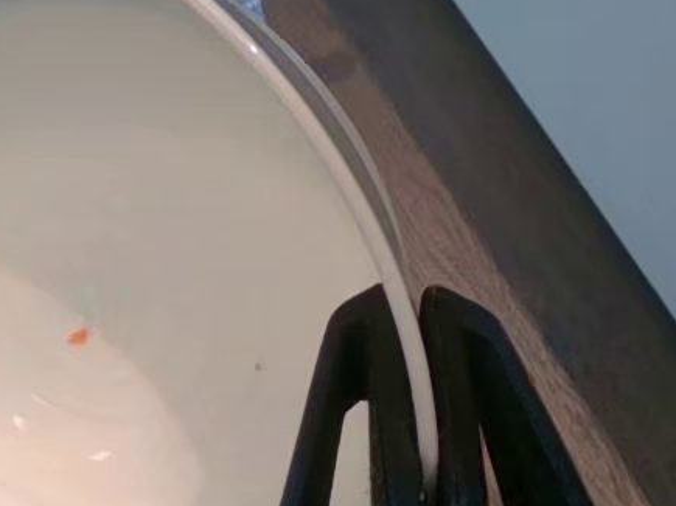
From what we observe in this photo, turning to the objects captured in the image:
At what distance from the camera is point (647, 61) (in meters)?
0.606

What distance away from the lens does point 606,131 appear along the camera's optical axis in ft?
2.221

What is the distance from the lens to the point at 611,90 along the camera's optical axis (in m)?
0.655

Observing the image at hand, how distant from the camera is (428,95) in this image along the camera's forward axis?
0.900 meters

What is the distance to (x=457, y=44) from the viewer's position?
92.7 cm

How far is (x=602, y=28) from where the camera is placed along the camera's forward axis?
637 mm

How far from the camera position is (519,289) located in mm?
815

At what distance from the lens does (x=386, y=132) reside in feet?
2.877

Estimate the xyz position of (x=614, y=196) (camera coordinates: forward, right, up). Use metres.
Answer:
(0.701, 0.190, 0.038)

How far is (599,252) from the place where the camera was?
83.5 cm
